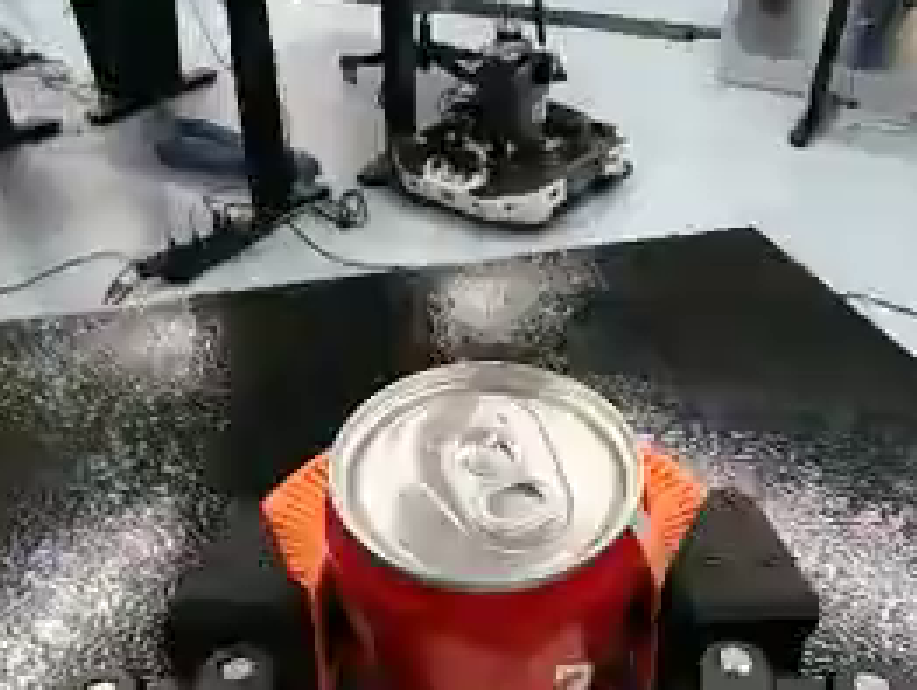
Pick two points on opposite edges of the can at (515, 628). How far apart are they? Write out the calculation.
Physical span ≈ 5.0 cm
Endpoints: (354, 643), (647, 616)
Apparent span = √((647 - 354)² + (643 - 616)²) = 294 px
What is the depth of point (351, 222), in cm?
221.7
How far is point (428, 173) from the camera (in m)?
2.297
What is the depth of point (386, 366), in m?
0.368
